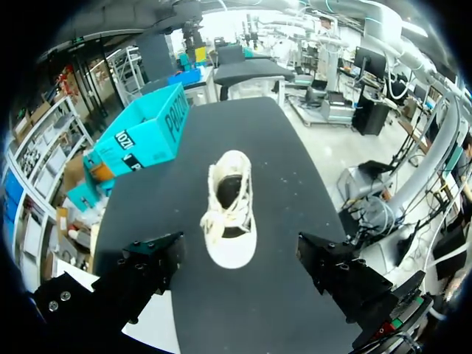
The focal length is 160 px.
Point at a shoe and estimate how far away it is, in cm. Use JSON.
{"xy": [228, 225], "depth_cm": 24.7}
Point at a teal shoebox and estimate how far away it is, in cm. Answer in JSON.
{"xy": [141, 139], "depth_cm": 37.8}
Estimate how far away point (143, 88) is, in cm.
112.9
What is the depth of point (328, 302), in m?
0.19
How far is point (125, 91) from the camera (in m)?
2.54
